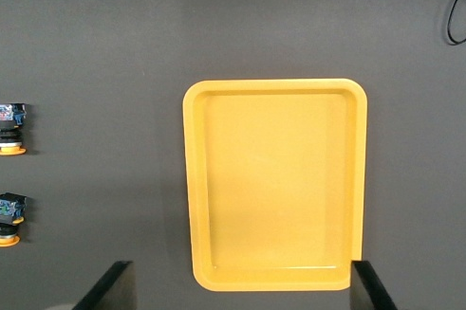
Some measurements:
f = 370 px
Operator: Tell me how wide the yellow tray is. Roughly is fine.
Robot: 26 centimeters
